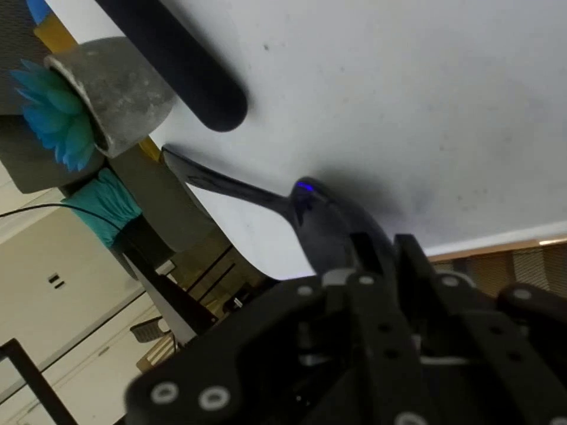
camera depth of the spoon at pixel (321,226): 173 mm
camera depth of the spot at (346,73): 139 mm
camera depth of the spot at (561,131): 98 mm
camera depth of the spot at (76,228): 3537 mm
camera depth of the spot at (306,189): 181 mm
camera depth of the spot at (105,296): 3553 mm
